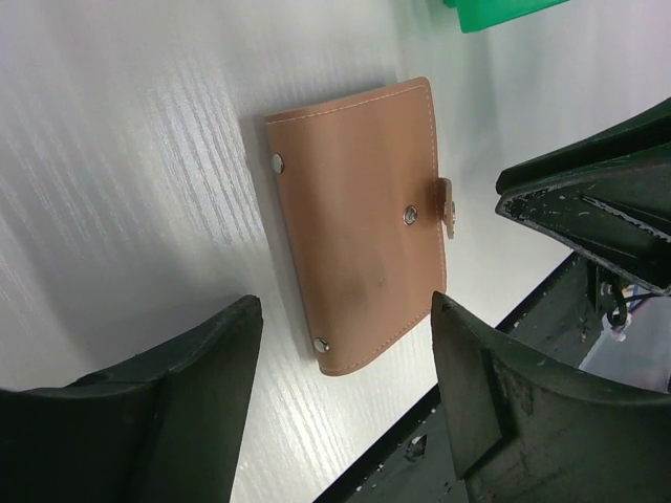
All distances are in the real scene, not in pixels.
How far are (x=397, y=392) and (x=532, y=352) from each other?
14.4cm

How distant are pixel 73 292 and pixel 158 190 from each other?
0.038 meters

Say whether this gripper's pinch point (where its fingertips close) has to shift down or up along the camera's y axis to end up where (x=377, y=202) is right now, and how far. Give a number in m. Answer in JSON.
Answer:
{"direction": "up", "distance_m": 0.039}

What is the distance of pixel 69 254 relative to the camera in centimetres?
11.3

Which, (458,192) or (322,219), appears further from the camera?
(458,192)

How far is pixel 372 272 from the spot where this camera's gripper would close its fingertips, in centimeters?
2.4

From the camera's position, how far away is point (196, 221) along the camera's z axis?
13.5 cm

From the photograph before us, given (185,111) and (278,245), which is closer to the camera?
(185,111)

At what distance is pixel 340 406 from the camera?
195 millimetres

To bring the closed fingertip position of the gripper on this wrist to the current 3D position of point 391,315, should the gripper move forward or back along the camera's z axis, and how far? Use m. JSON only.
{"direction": "forward", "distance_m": 0.031}

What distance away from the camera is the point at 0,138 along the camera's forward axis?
3.91 inches

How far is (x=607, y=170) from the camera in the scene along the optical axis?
17.0cm

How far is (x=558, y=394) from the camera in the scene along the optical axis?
61 millimetres

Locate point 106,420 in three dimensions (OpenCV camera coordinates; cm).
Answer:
(-3.2, 2.3, 5.5)

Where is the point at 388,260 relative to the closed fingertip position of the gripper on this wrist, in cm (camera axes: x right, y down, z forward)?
(1.9, -1.6, 2.3)

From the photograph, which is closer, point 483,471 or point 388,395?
point 483,471

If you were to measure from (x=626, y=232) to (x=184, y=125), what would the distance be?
0.616ft

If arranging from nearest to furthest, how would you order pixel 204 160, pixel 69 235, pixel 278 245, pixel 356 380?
pixel 69 235 < pixel 204 160 < pixel 278 245 < pixel 356 380

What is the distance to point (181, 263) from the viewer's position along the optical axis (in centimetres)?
13.4

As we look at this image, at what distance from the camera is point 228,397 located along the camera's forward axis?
108 mm

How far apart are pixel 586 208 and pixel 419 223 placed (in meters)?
0.075

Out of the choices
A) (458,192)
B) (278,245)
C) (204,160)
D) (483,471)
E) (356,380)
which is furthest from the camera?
(458,192)

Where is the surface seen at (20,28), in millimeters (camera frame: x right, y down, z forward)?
(-78, -54, 98)

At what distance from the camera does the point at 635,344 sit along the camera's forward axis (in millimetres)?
530

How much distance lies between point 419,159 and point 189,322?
11.2cm

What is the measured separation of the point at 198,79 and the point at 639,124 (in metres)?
0.186

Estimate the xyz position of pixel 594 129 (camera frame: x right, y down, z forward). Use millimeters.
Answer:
(213, -103, 339)
